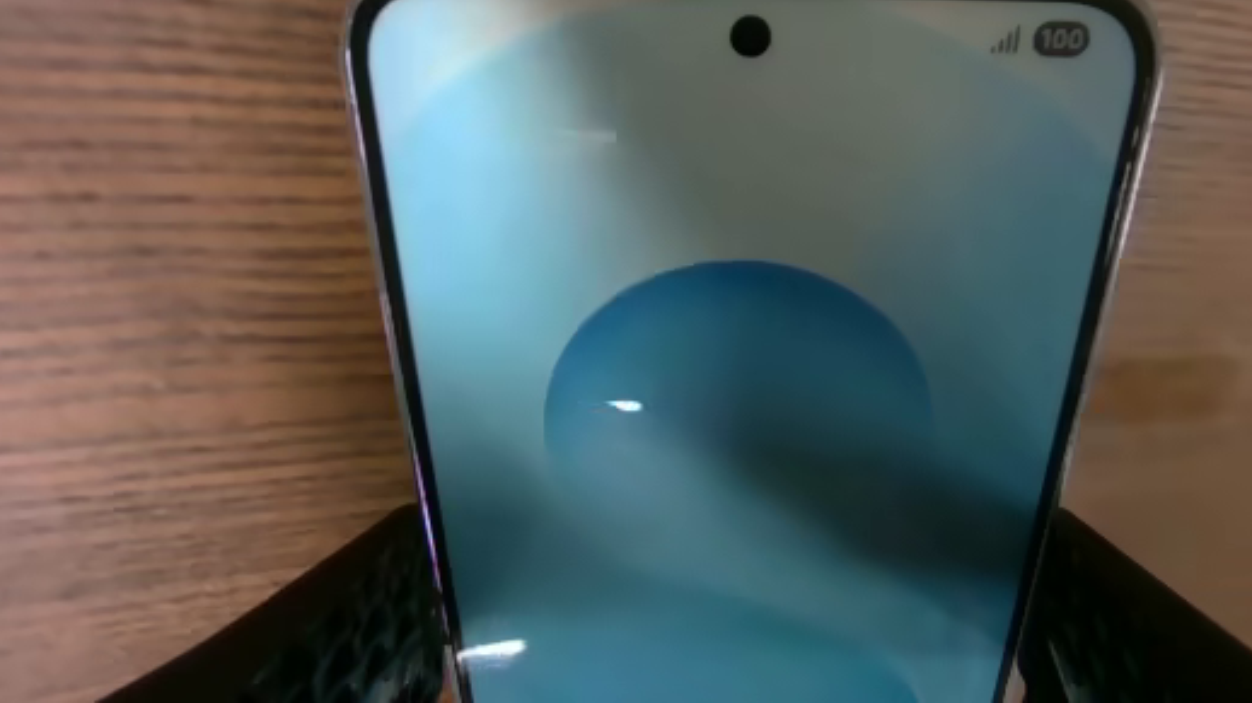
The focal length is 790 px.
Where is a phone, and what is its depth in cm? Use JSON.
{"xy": [750, 182], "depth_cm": 6.9}
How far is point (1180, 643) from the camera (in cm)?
6.3
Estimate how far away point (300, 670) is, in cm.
6.3
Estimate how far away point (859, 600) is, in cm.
8.7
